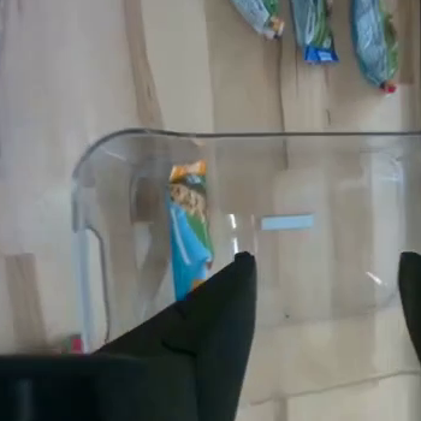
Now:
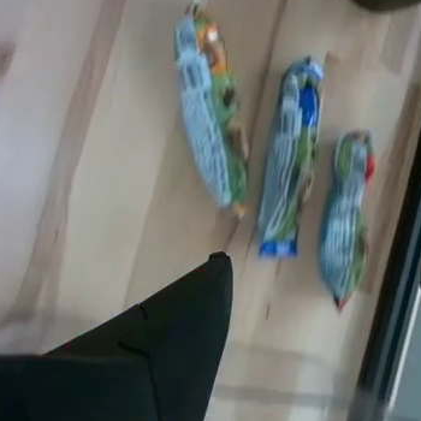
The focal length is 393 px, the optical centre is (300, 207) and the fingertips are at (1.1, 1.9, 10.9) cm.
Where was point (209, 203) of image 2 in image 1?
[253, 34]
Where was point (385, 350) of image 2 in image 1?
out of view
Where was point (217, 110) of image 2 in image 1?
out of view
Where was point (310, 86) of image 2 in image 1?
out of view
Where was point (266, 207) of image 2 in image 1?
[299, 19]
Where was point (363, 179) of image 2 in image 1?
out of view
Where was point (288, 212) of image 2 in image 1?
[318, 16]
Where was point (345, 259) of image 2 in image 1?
[380, 49]
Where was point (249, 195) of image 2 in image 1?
[283, 11]
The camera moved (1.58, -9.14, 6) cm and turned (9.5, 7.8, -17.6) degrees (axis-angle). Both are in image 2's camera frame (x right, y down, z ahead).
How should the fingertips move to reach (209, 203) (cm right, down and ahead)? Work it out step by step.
In image 1: (253, 34)
Lens distortion: small
With the camera's turn undone = (253, 34) rotated by (-9.5, -7.8, 17.6) degrees = (246, 91)
Disparity in y = 91 − 203 = -112 px
Pixels from centre = 91 − 207 = -116 px
Depth = (focal length × move down − pixels from centre × move ahead) / disparity = (393 × (-9.14) − (-116) × 6) / (-112) = (-3592.02 − (-696)) / (-112) = -2896.02 / (-112) = 25.9 cm
Right of the camera = (x − centre x) × depth / focal length = (209 − 300) × 25.9 / 393 = -6.0 cm
Down from the camera = (y − centre y) × depth / focal length = (203 − 207) × 25.9 / 393 = -0.3 cm
Offset = (right, down, depth) − fingertips = (-6.0, -0.3, 25.9) − (1.1, 1.9, 10.9) = (-7.1, -2.2, 15.0) cm
Between the fingers? no
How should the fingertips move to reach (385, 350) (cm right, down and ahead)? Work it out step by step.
In image 1: out of view, so can't triangulate
Estimated depth ≈ 30.8 cm
Right of the camera = (x − centre x) × depth / focal length = (385 − 300) × 30.8 / 393 = 6.7 cm
Down from the camera = (y − centre y) × depth / focal length = (350 − 207) × 30.8 / 393 = 11.2 cm
Offset = (right, down, depth) − fingertips = (6.7, 11.2, 30.8) − (1.1, 1.9, 10.9) = (5.6, 9.3, 19.9) cm
Between the fingers? no
